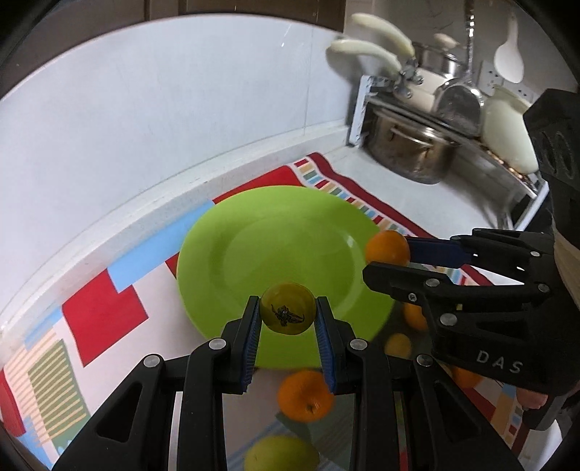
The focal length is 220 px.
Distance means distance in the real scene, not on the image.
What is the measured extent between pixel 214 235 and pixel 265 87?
0.207 m

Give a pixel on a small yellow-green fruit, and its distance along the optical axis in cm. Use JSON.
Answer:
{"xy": [286, 308], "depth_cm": 10.5}

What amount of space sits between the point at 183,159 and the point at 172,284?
5.69 inches

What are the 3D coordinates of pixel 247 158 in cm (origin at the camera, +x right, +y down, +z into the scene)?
(-5.6, -12.2, 29.2)

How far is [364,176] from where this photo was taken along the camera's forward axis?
0.362 meters

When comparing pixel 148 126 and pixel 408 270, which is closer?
pixel 408 270

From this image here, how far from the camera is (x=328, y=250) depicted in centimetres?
24.2

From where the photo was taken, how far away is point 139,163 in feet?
0.622

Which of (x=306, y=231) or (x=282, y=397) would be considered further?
(x=306, y=231)

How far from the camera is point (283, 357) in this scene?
15.6cm

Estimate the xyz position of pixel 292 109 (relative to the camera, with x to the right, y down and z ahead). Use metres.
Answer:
(0.008, -0.213, 0.300)

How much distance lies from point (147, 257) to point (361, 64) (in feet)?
1.670

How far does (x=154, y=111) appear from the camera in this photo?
166 millimetres

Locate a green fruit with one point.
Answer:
[281,454]

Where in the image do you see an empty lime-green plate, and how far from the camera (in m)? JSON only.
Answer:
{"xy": [253, 235], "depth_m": 0.251}

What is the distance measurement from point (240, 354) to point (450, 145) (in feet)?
1.448

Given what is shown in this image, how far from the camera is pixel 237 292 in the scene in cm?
20.3

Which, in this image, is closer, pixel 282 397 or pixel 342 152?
pixel 282 397

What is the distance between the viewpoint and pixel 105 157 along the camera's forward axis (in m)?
0.153

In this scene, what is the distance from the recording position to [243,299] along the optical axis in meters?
0.200
